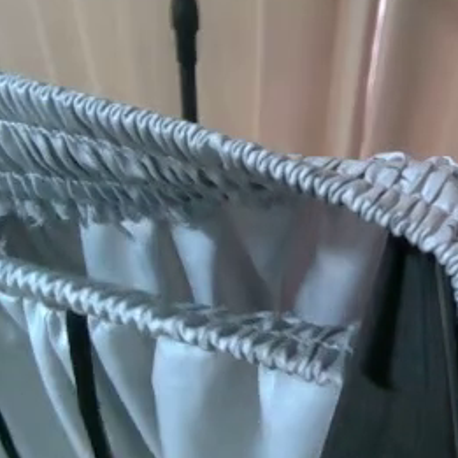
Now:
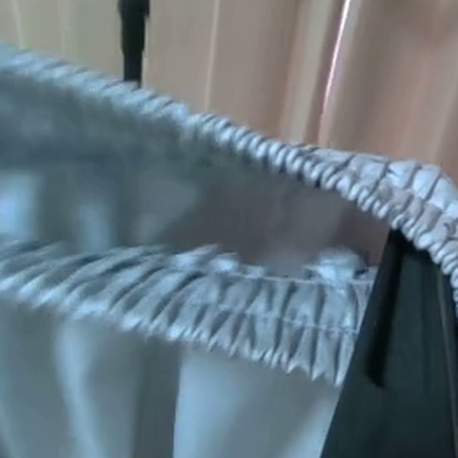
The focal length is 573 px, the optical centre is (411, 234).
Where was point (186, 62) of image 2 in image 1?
[237, 65]
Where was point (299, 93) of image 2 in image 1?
[343, 87]
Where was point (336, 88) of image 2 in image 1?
[378, 80]
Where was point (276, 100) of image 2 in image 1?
[322, 95]
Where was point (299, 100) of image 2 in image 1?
[344, 94]
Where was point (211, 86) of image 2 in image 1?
[261, 87]
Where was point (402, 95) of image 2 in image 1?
[442, 81]
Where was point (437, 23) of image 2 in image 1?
out of view
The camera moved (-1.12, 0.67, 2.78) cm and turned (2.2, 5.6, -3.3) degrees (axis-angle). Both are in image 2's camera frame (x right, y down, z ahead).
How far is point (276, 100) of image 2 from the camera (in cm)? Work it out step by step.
Same point in image 1: (322, 95)
Lens distortion: small
Corrected for the turn = (322, 95) rotated by (-2.2, -5.6, 3.3) degrees = (272, 109)
Parallax in y = 109 - 100 = 9 px, too small to triangulate
Depth ~ 85.7 cm
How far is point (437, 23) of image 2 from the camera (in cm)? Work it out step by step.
Same point in image 1: out of view, so can't triangulate
Depth ~ 69.8 cm
